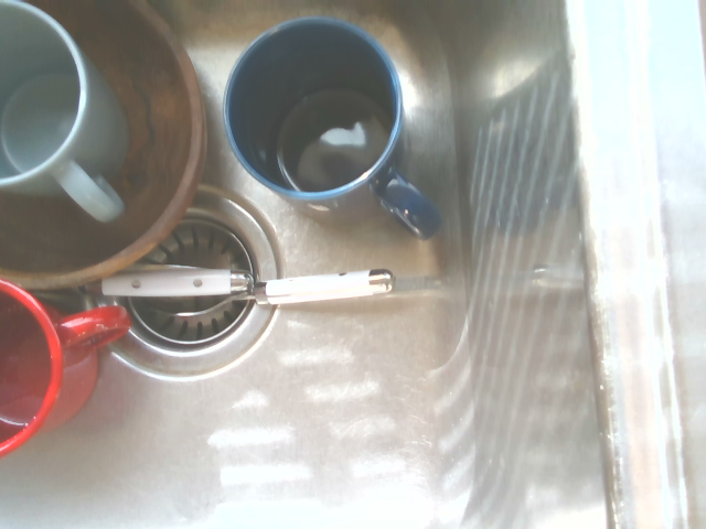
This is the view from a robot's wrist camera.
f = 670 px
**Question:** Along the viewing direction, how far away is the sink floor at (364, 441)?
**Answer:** 40.3 centimeters

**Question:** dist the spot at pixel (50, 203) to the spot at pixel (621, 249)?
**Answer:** 32.7 centimeters

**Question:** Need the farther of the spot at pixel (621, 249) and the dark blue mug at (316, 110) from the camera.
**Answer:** The dark blue mug at (316, 110)

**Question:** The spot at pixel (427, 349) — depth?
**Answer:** 40.5 centimeters

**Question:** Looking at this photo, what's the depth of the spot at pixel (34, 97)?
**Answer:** 38.6 centimeters

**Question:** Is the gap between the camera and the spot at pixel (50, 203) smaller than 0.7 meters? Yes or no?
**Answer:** Yes

